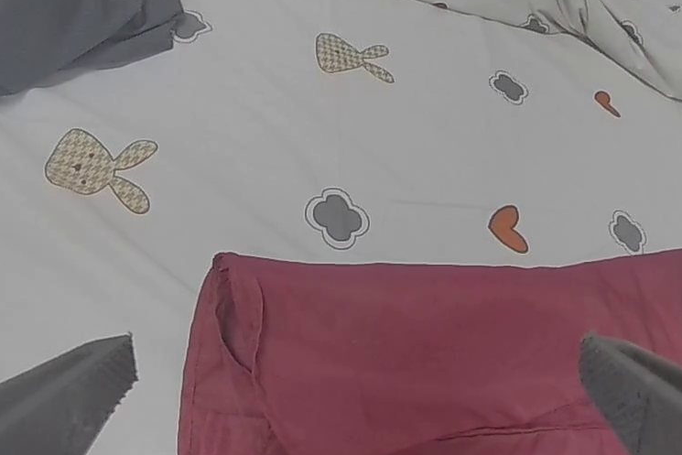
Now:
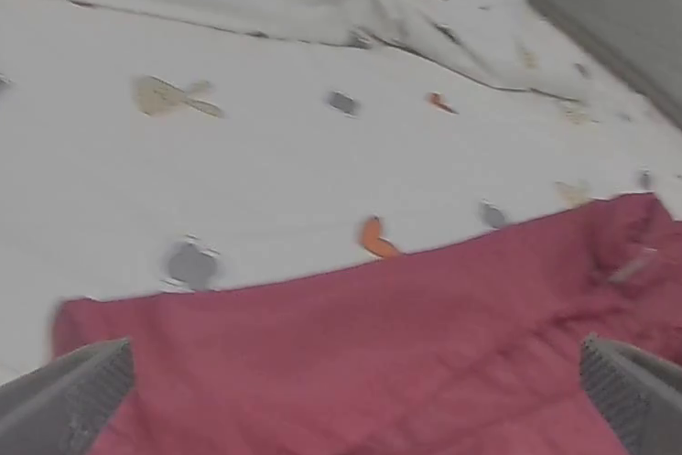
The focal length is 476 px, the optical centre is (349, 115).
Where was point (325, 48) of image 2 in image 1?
[503, 27]
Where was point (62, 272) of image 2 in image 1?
[226, 201]
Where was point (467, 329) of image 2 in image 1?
[565, 336]
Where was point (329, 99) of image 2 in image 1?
[496, 81]
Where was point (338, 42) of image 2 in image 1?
[517, 23]
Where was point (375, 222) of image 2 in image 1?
[512, 213]
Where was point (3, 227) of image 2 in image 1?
[185, 153]
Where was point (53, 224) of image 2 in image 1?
[228, 158]
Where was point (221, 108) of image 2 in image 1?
[393, 75]
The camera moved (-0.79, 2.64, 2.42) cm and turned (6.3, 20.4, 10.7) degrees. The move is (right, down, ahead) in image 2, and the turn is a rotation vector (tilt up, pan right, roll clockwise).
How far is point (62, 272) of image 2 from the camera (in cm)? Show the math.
Match in image 1: (226, 201)
Lens distortion: too large to triangulate
Depth ≈ 24.8 cm
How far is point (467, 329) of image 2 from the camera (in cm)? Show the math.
Match in image 1: (565, 336)
Lens distortion: too large to triangulate
Depth ≈ 29.5 cm
